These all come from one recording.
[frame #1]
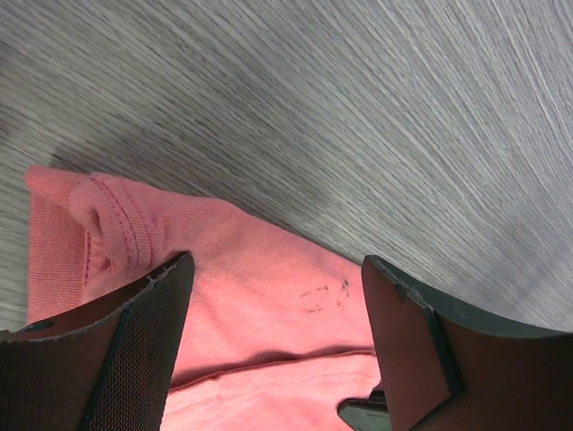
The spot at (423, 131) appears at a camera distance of 17.4 centimetres.
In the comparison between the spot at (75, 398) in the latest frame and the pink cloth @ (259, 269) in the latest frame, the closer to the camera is the spot at (75, 398) in the latest frame.
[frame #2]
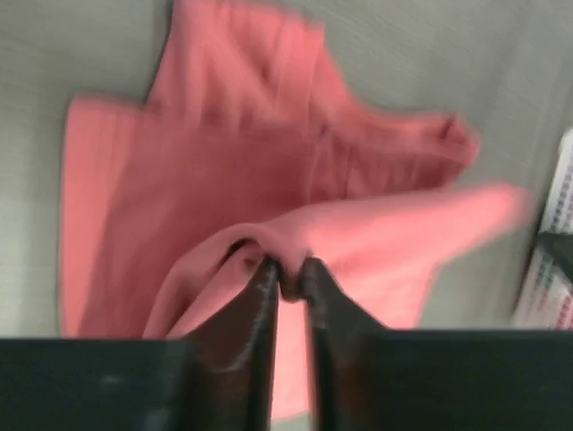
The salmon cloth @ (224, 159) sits 24.7 centimetres from the camera.
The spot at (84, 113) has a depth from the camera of 20.1 centimetres.
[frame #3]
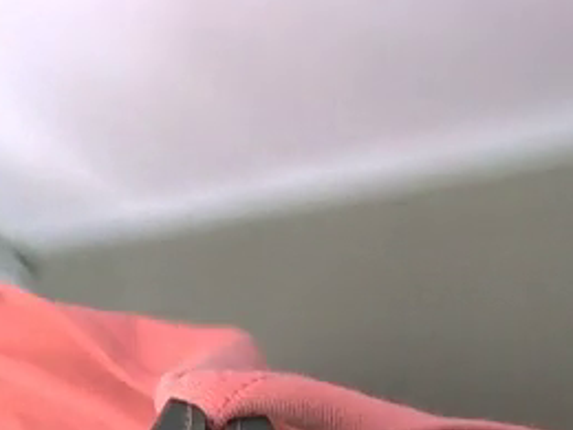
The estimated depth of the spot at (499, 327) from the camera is 61.4 centimetres.
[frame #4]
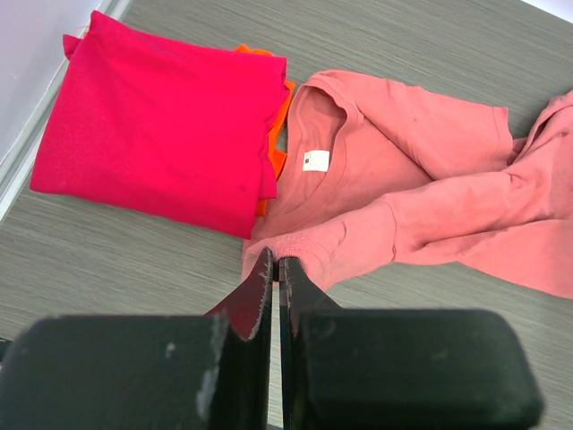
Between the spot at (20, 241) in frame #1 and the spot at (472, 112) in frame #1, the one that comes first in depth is the spot at (20, 241) in frame #1.
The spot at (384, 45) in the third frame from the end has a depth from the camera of 29.6 centimetres.
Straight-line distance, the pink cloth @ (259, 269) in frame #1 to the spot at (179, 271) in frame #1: 4.3 centimetres.
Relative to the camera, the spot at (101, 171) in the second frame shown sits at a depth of 21.4 centimetres.
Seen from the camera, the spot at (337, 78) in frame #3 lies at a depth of 60.3 centimetres.
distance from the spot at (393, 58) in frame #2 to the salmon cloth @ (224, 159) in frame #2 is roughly 14.4 centimetres
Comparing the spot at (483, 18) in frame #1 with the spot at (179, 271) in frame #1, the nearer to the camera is the spot at (179, 271) in frame #1.
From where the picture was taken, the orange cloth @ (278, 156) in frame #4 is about 41.7 centimetres away.
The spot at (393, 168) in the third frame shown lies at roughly 70.5 centimetres from the camera.
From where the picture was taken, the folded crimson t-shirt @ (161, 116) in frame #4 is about 35.7 centimetres away.
